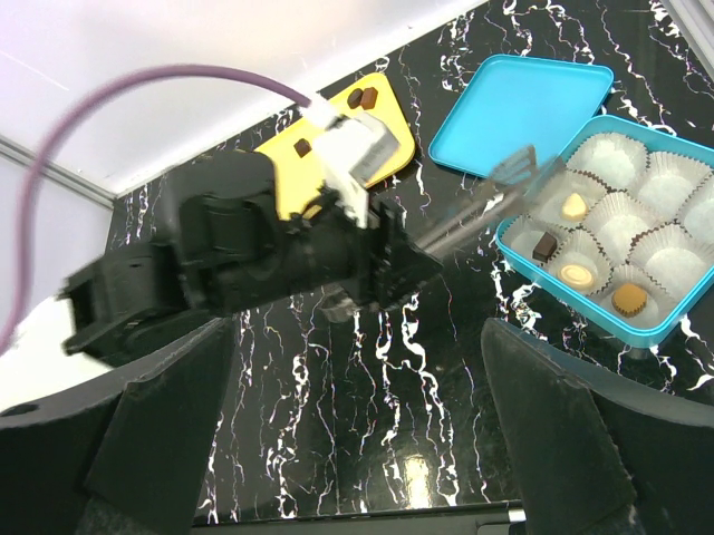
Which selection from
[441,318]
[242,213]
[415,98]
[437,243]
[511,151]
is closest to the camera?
[242,213]

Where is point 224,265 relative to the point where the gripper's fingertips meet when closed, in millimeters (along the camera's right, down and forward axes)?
(-91, -24, 148)

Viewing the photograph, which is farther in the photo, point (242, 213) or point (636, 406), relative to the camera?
point (242, 213)

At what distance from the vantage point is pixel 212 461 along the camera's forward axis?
62.0 centimetres

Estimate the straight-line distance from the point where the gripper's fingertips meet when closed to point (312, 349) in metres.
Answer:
0.471

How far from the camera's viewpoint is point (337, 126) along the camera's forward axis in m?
0.310

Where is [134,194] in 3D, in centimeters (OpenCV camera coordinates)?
(-53.0, -18.2, 101.3)

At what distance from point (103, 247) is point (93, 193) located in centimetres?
14.7

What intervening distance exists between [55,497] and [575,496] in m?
0.090

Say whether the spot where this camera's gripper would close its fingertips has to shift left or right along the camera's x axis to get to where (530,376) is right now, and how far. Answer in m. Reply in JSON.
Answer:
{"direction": "right", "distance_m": 0.043}

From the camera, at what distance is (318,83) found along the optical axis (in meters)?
0.817

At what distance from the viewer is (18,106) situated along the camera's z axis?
2.718 ft

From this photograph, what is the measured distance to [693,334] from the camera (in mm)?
403

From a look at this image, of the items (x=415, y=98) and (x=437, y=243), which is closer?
(x=437, y=243)

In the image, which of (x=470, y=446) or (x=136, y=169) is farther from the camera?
(x=136, y=169)

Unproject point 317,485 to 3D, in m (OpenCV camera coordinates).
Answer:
(-0.054, 0.260, 0.531)

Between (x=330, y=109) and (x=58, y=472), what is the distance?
289 millimetres

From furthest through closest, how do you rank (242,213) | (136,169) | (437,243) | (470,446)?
(136,169), (470,446), (437,243), (242,213)

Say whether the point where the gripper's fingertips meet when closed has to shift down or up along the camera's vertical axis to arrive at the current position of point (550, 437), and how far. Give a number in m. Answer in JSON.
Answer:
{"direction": "down", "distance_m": 0.017}

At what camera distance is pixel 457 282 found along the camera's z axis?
1.770 feet

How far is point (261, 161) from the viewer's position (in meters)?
0.279

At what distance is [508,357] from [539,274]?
353 millimetres

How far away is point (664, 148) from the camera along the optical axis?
0.445m

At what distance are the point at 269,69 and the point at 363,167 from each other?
2.003 ft

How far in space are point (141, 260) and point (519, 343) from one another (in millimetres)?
263

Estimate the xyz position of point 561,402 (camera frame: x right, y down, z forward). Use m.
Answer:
(0.042, 0.027, 0.090)

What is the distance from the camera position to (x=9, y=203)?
0.883 metres
